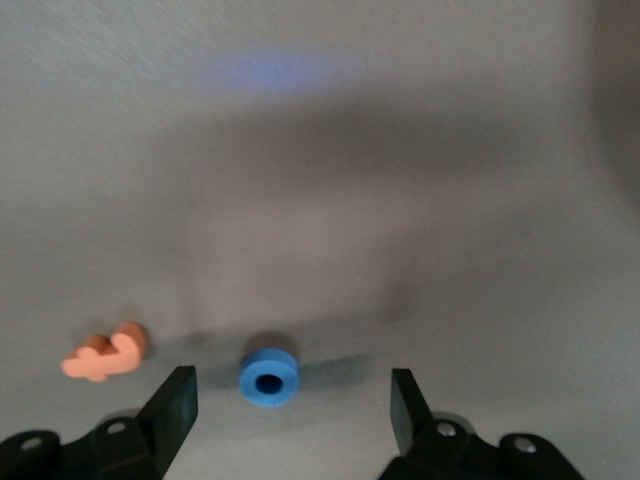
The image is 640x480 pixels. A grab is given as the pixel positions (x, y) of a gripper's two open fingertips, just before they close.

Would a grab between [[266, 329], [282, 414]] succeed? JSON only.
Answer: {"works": true}

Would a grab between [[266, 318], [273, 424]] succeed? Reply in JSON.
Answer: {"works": true}

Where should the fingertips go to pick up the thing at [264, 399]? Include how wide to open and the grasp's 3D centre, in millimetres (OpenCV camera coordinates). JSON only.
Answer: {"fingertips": [[213, 372], [324, 378]], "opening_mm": 46, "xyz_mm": [-22, 56, 163]}

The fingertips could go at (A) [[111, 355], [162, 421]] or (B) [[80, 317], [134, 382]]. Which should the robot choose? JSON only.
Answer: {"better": "B", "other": "finger_hits_object"}

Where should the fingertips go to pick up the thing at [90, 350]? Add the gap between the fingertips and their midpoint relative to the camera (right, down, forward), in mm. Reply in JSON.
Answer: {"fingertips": [[79, 312], [137, 385]], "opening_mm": 39, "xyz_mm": [-85, 44, 153]}

